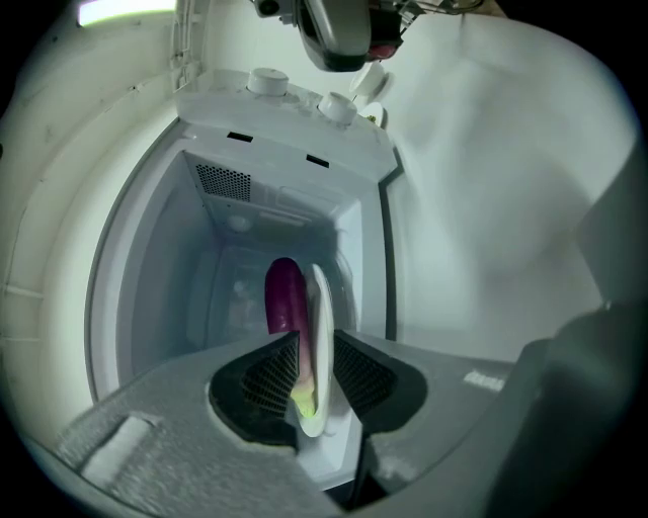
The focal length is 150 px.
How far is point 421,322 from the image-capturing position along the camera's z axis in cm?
11.7

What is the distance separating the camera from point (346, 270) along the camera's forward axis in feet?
0.510

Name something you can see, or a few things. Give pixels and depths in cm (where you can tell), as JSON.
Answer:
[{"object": "purple eggplant", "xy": [286, 292], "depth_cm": 14.6}, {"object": "white plate", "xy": [319, 335]}]

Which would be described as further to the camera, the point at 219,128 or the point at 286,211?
the point at 286,211

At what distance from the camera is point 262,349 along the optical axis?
77mm

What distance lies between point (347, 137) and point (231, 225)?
20.2cm

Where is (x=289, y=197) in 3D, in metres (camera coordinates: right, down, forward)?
(-0.037, -0.067, 0.165)

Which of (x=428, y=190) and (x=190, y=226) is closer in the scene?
(x=428, y=190)

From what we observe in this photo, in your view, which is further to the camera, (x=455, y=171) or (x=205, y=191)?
(x=205, y=191)

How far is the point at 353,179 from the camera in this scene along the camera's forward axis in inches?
6.10

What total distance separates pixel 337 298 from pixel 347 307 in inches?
0.76

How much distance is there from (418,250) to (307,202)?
0.429 ft

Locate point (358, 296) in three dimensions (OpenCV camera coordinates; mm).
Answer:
(33, 36, 132)

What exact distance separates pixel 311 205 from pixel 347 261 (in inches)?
3.19

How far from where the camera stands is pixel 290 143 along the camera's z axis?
0.407 feet

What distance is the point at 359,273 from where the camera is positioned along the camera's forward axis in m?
0.136

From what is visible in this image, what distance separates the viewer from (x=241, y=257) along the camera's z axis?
300mm

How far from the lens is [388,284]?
16.0 centimetres
